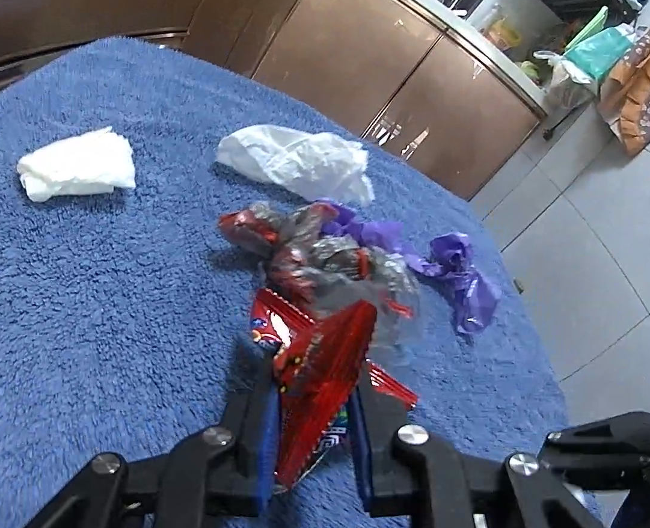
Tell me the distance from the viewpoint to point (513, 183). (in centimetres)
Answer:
About 106.4 centimetres
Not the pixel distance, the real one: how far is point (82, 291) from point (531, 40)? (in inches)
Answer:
About 74.5 inches
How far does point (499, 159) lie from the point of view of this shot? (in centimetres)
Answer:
About 116.8 centimetres
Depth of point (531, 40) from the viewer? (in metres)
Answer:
About 1.288 metres
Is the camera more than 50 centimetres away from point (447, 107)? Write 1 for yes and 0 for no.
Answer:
1
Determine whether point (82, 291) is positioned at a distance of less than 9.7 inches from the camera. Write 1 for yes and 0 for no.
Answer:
1
